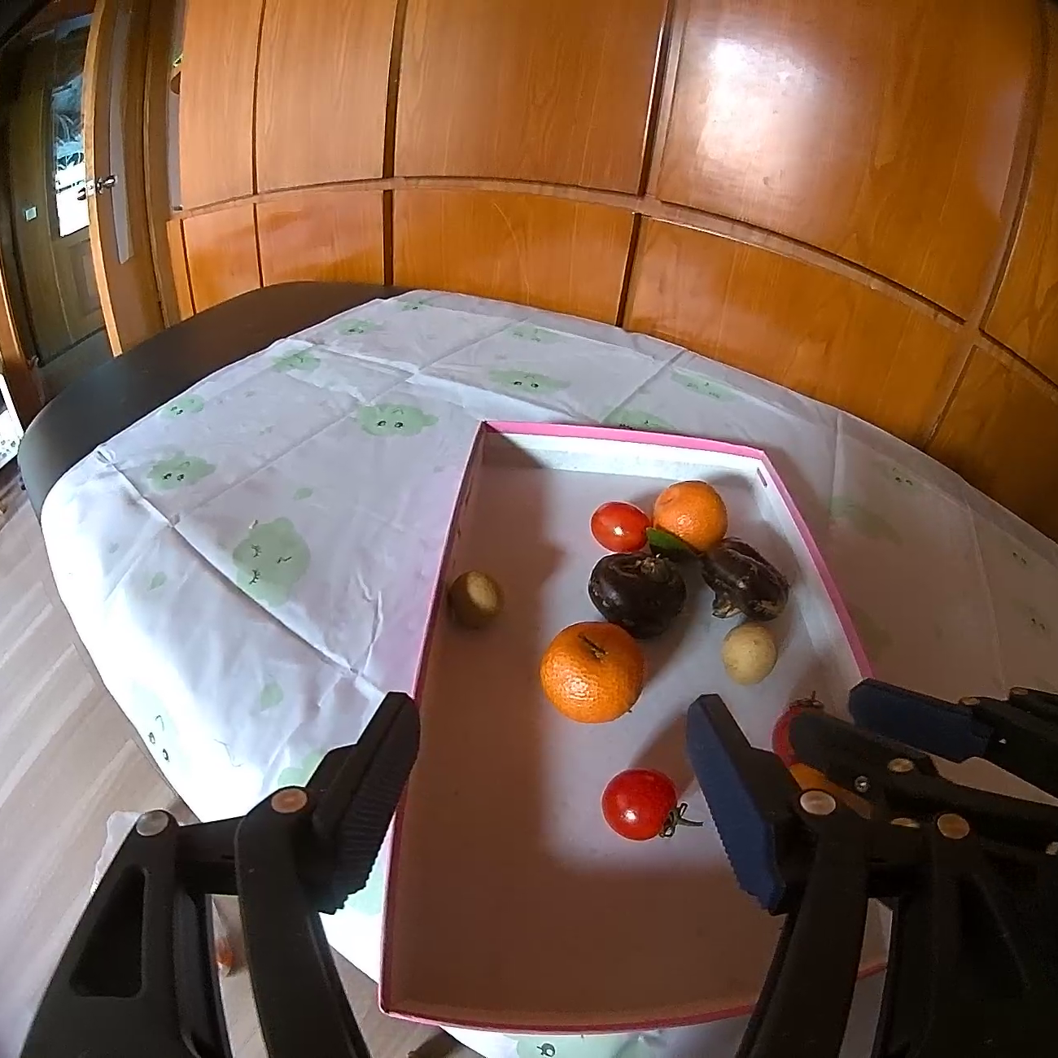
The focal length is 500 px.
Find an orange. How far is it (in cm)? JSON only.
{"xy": [593, 666], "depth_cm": 17.2}
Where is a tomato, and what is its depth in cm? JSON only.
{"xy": [620, 526], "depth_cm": 24.9}
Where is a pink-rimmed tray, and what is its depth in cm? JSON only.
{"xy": [525, 916], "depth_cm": 13.6}
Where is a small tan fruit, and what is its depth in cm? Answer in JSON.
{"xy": [747, 648], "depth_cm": 20.0}
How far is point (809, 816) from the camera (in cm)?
6.7
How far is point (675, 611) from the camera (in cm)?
21.7
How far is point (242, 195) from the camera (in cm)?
63.2
